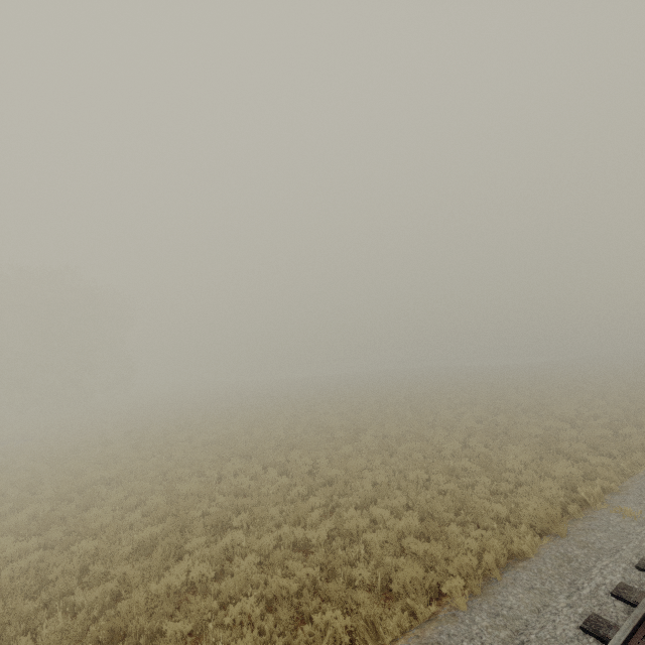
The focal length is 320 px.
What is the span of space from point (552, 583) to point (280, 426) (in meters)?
17.1

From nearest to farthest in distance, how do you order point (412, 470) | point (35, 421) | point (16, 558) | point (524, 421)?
point (16, 558), point (412, 470), point (524, 421), point (35, 421)

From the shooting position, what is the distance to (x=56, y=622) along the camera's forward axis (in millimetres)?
6152

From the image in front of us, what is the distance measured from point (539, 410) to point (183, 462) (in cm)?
2026

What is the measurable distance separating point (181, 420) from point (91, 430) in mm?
6166

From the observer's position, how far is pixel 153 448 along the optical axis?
57.4 ft

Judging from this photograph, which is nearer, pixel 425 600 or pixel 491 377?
pixel 425 600

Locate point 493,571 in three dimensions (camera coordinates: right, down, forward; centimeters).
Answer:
(327, 477, 617)

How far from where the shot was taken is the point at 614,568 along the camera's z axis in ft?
19.1

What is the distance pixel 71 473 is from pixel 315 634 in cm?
1490

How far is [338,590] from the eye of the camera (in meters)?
6.34

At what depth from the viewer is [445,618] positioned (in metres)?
5.33

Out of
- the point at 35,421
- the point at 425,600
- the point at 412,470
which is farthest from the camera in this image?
the point at 35,421

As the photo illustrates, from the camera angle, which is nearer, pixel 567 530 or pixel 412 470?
pixel 567 530

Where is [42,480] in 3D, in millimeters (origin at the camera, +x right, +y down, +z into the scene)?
(-13150, 7416, 15164)

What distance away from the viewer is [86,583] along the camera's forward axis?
300 inches

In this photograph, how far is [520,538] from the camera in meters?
7.50

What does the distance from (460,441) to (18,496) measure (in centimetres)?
1828

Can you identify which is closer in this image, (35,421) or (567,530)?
(567,530)

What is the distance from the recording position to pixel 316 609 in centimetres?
600

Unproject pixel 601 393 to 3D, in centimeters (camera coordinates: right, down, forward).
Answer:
(2064, 526, 2389)

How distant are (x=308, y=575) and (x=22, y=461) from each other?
18.6m
